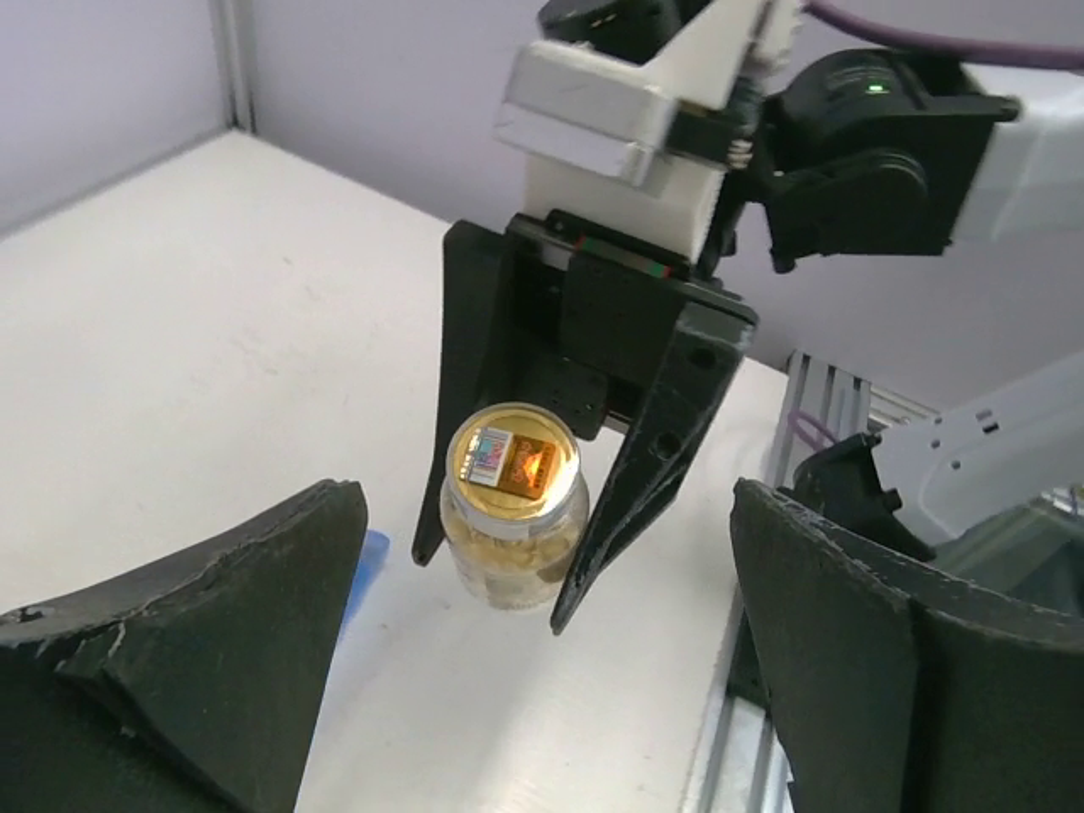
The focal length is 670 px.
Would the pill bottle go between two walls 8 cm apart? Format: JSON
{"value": true}

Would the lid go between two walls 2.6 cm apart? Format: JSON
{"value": false}

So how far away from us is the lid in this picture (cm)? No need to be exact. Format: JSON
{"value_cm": 20}

